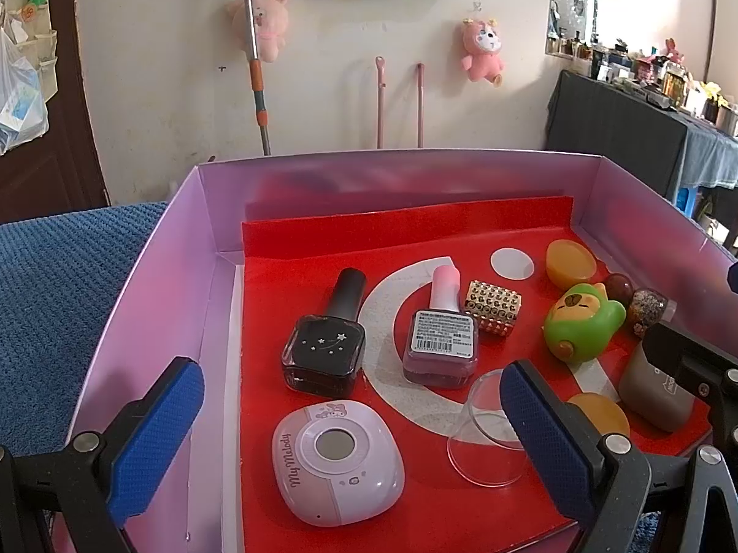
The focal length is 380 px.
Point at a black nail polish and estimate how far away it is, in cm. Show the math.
Pixel: (326, 350)
Edge pixels: (297, 321), (365, 340)
Span in pixels = √((365 − 297)² + (340 − 321)²) = 71 px
Physical span ≈ 3.3 cm
Depth = focal length × physical span ÷ span in pixels = 380 × 3.3 ÷ 71 = 17.7 cm
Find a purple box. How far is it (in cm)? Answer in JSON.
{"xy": [145, 295], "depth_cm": 13.6}
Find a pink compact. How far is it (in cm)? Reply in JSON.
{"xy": [338, 463], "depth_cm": 11.3}
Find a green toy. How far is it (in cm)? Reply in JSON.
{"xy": [583, 322], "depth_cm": 15.9}
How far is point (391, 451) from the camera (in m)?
0.122
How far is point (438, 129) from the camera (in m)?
1.322
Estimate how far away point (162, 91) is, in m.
1.084
